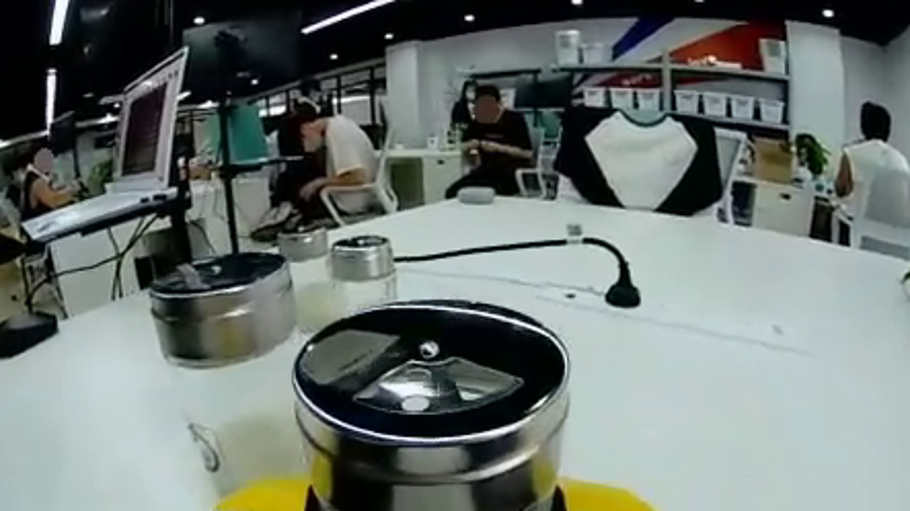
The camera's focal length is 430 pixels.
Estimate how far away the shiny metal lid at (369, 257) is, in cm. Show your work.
Real span ≈ 4.3 cm
Opposite edges: (331, 257), (393, 257)
Apparent span = 393 - 331 = 62 px
Distance from the camera = focal length × real span / apparent span = 430 × 4.3 / 62 = 29.8 cm
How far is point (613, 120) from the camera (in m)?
1.076
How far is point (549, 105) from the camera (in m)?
3.519
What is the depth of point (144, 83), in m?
0.639
